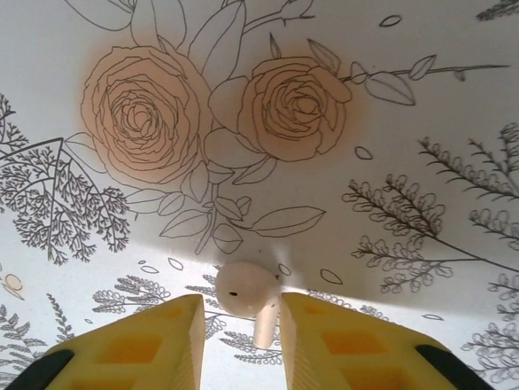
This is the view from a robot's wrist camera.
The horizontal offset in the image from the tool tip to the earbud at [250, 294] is 0.2 centimetres to the right.
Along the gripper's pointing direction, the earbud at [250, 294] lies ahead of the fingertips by 0.6 centimetres.
